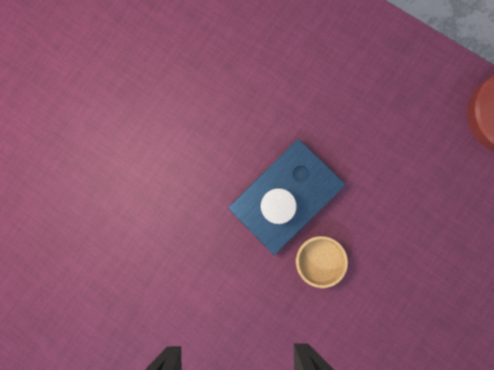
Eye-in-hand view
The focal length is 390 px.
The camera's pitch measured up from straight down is 6°.
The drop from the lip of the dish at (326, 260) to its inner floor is 1.4 centimeters.
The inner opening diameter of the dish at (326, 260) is 4.8 centimeters.
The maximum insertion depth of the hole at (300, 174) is 0.6 centimeters.
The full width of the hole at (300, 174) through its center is 1.8 centimeters.
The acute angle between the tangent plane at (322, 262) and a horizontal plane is 0°.
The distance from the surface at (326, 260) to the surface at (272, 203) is 9.0 centimeters.
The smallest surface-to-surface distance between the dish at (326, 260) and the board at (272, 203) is 1.3 centimeters.
